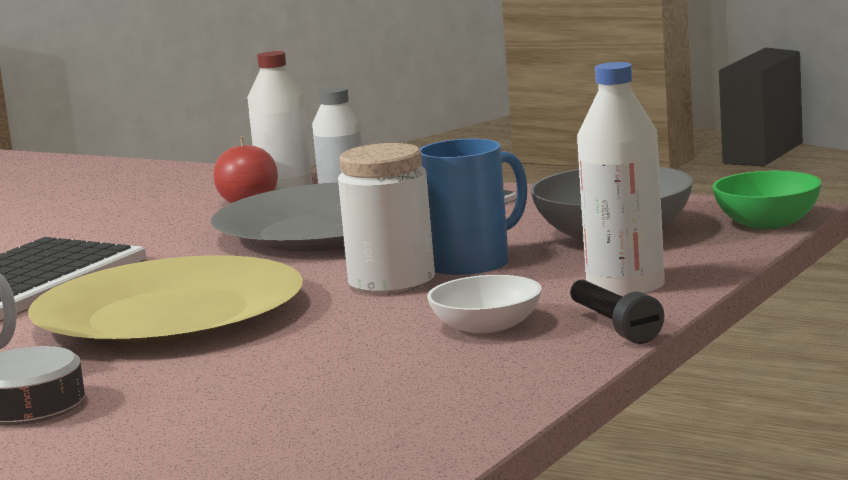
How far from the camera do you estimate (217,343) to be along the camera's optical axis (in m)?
1.540

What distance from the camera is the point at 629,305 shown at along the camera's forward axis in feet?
4.719

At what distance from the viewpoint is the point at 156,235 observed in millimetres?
1894

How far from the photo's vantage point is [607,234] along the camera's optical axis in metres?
1.564

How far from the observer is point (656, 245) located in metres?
1.576

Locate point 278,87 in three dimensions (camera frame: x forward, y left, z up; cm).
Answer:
(200.1, 15.4, 16.1)

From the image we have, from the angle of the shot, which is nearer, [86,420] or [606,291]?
[86,420]

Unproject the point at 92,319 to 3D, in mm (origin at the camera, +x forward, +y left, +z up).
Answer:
(1620, 284, -68)

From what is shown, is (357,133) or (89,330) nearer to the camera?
(89,330)

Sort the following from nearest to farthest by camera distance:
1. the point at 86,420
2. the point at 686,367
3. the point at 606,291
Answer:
the point at 86,420 < the point at 606,291 < the point at 686,367

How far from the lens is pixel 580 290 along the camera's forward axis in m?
1.516

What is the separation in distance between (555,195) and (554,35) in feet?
9.397

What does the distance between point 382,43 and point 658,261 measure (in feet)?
11.490

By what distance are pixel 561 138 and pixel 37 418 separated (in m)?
3.375

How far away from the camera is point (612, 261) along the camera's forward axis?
156.9 cm

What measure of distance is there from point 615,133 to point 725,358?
1.765 metres

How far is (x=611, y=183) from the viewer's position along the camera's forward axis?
155.0 cm

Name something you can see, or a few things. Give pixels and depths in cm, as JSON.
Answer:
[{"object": "bottle", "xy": [280, 120], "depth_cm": 200.3}]
